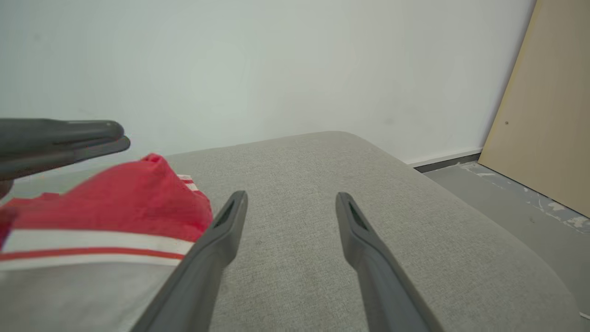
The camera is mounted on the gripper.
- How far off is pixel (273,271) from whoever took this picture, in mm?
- approx. 208 millimeters
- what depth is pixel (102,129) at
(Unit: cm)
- approx. 10.6 centimeters
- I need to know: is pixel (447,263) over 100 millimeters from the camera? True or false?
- true
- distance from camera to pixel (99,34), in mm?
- approx. 474 millimeters
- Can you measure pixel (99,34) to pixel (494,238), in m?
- approx. 0.791 meters
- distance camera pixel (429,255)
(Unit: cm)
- approx. 22.6 centimeters
